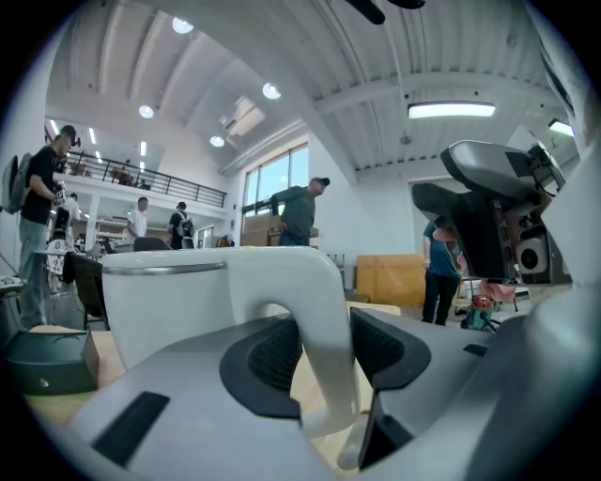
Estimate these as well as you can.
Estimate the true distance between the surface at (354, 152) and the surface at (419, 225). Measure in m.
roughly 1.96 m
Which has the lower depth value, the surface at (419, 225) or the surface at (309, 109)?
The surface at (309, 109) is nearer the lens.
how far is it the surface at (309, 109) to the surface at (353, 257)
Measure in m.
Somewhere around 2.81 m.
Tell me how far into the scene the surface at (293, 126) sits, measured from the camera. Measure in m.
I'd say 3.61 m.
